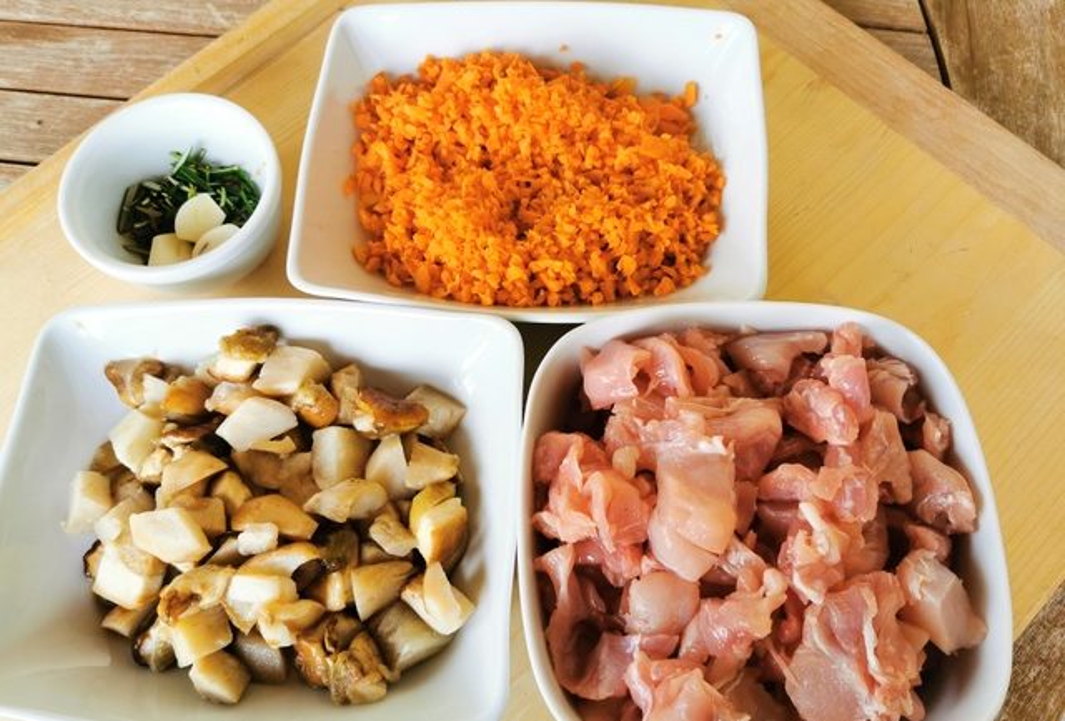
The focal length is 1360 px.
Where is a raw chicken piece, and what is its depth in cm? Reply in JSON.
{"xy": [939, 603], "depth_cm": 39.1}
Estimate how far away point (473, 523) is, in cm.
44.3
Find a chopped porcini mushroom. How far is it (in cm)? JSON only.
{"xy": [257, 423], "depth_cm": 44.3}
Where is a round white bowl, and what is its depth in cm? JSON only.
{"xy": [148, 159], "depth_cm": 51.2}
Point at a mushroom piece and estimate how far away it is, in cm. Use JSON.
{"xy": [348, 500], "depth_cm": 43.2}
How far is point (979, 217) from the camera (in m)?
0.517
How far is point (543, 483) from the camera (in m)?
0.417
